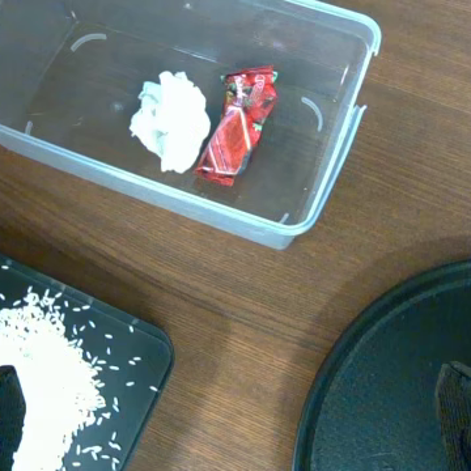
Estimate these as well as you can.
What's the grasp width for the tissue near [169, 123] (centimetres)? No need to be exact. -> Probably around 7 cm.
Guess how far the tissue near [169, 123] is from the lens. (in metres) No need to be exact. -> Depth: 0.37 m.
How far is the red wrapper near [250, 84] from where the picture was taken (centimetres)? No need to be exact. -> Maybe 39 cm.
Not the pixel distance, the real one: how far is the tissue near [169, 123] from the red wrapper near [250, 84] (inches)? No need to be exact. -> Roughly 3 in.
